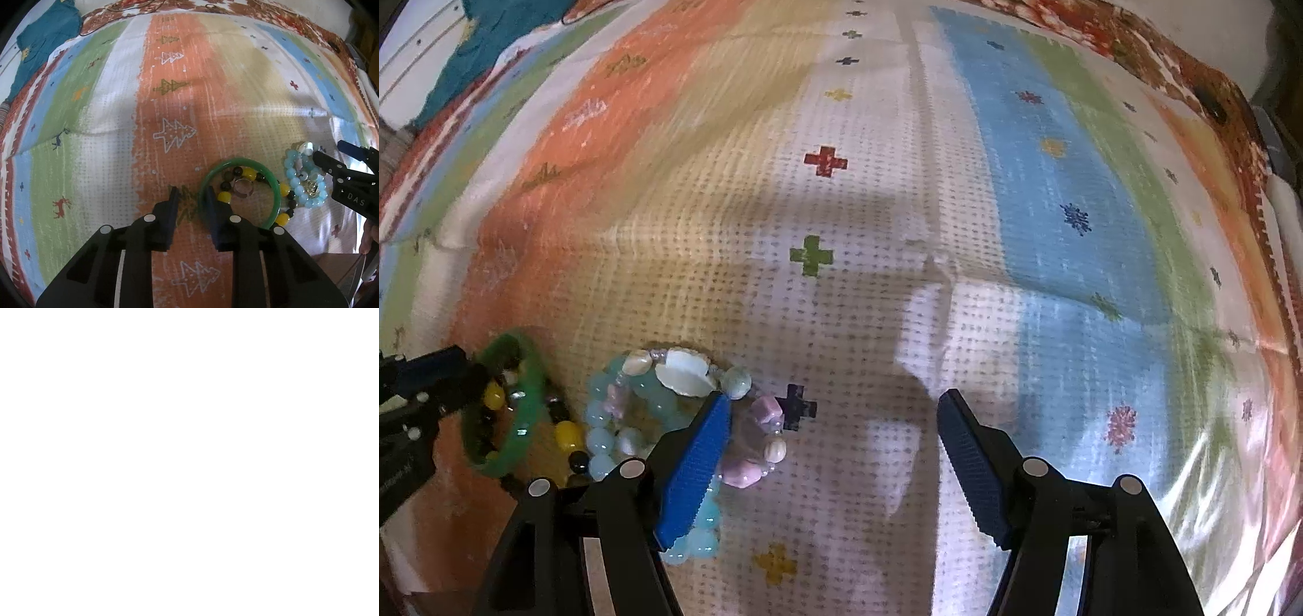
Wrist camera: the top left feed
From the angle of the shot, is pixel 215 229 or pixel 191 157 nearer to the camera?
pixel 215 229

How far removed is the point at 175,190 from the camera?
110 millimetres

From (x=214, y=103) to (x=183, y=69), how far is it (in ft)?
0.238

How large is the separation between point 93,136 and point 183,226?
127 millimetres

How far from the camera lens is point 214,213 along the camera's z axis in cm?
8.3

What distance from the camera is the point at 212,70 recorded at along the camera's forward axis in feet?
0.554

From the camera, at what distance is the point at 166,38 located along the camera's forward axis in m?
0.198

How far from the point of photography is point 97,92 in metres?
0.149

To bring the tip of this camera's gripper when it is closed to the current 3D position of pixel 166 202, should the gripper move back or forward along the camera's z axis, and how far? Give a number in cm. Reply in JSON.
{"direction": "back", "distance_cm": 3.6}

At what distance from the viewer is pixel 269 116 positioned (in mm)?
147

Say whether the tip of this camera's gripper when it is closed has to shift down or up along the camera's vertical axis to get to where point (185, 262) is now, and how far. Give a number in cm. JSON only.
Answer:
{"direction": "down", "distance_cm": 5.2}

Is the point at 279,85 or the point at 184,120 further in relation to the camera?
the point at 279,85

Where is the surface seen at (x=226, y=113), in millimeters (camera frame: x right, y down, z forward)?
(36, -45, 146)

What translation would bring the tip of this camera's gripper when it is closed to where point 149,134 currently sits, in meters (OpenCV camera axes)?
(-0.041, -0.056, 0.005)

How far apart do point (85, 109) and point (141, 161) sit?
11.0cm

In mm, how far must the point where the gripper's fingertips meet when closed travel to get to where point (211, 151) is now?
43

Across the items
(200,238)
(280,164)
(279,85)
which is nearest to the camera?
(200,238)

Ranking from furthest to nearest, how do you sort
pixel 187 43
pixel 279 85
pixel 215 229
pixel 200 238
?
pixel 187 43
pixel 279 85
pixel 200 238
pixel 215 229

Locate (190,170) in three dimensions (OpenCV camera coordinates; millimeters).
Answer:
(-1, 12, 126)

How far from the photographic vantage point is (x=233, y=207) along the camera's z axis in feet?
0.388

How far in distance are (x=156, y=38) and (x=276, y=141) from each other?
260 mm

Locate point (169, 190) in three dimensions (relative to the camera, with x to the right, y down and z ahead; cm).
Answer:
(-1.9, 2.8, 11.9)

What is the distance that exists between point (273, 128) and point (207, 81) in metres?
0.096

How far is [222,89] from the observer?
0.157m

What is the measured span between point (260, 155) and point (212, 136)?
0.168 ft

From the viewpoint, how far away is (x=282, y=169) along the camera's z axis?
0.423 feet

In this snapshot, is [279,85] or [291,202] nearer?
[291,202]
